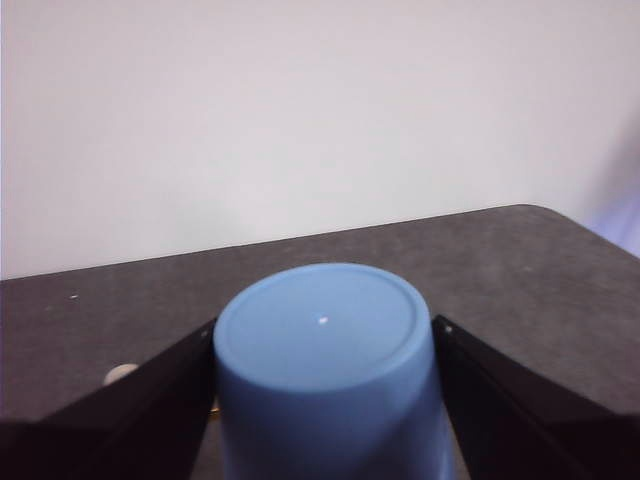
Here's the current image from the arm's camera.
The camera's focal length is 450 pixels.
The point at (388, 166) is 4.1 in above the table.
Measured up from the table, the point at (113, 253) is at 0.7 in.
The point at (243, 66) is 9.6 in above the table.
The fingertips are 9.8 in off the table.
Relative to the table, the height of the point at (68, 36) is 10.7 in.
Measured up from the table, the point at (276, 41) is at 10.6 in.
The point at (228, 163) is 5.0 in above the table.
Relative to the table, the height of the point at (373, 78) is 9.0 in.
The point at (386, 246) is 0.0 in above the table.
